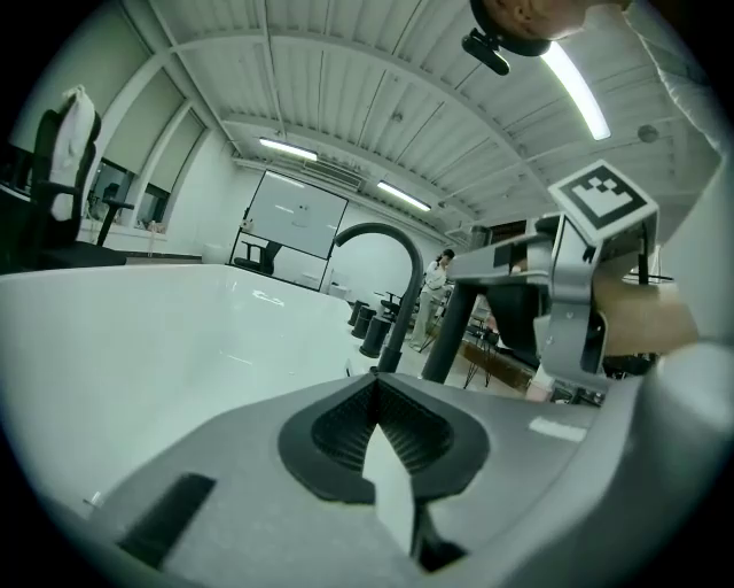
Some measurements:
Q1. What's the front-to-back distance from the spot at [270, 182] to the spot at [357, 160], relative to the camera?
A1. 86 cm

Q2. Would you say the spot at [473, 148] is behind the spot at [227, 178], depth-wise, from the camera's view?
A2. no

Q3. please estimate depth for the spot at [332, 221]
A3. 221 cm

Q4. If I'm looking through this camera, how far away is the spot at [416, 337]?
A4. 257 cm

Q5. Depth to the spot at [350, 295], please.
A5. 437 cm

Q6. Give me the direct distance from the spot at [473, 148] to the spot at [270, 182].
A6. 278 cm

